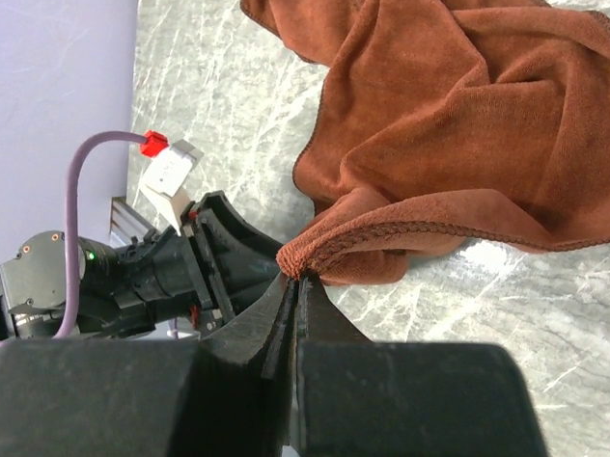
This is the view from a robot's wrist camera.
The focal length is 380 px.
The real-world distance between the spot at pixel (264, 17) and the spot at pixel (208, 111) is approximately 151 mm.
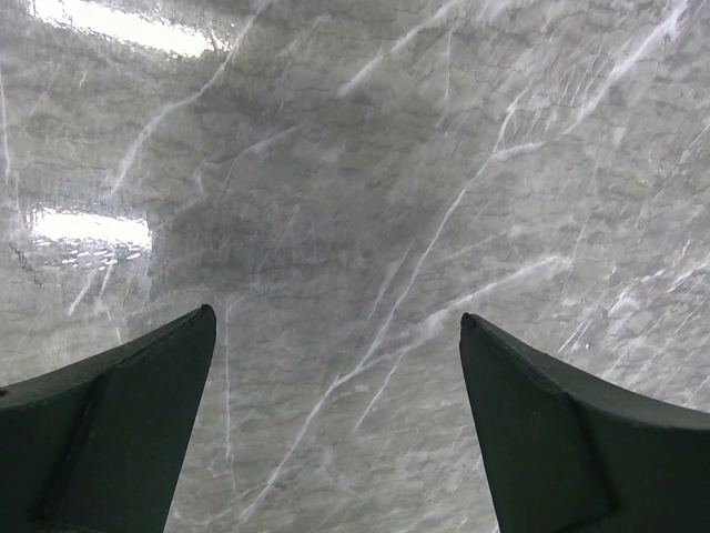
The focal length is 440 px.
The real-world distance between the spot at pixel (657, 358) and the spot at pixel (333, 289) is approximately 258 mm.
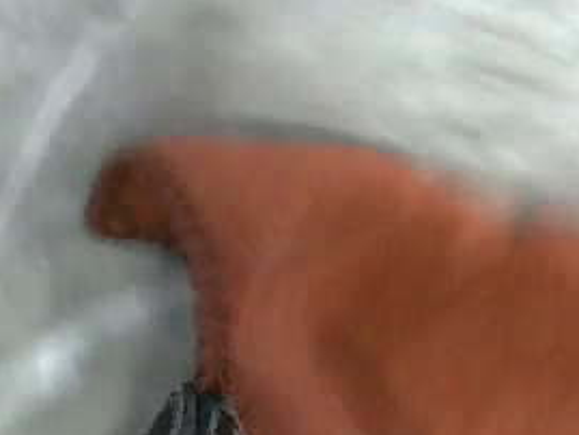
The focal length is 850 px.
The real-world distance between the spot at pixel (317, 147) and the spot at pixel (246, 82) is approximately 24 mm.
